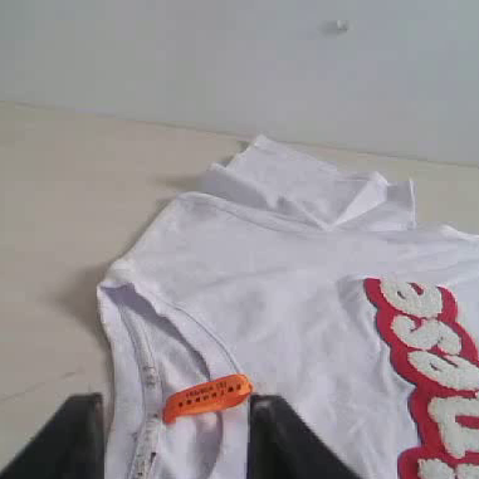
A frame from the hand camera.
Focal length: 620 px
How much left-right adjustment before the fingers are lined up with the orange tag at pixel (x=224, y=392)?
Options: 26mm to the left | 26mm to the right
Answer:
26mm to the right
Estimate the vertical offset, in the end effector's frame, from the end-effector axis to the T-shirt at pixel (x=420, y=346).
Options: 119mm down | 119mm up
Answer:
119mm down
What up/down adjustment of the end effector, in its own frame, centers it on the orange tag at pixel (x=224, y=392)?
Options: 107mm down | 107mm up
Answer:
107mm down
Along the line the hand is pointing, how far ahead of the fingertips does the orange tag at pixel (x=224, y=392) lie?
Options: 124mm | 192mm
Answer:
192mm
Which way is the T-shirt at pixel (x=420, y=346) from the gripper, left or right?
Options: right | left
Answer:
right
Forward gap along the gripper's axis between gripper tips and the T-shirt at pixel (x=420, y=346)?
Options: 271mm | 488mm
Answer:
271mm
